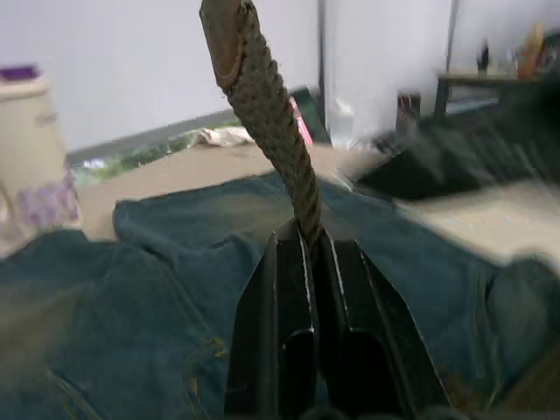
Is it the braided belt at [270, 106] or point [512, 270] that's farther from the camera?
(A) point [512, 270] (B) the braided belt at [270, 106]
(A)

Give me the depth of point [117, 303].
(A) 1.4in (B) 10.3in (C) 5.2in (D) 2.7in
(B)

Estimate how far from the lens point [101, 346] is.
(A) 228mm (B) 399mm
(A)

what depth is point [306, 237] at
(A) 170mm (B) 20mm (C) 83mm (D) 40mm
(C)

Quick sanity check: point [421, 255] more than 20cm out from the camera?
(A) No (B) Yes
(B)

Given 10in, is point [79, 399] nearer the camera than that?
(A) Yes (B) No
(A)

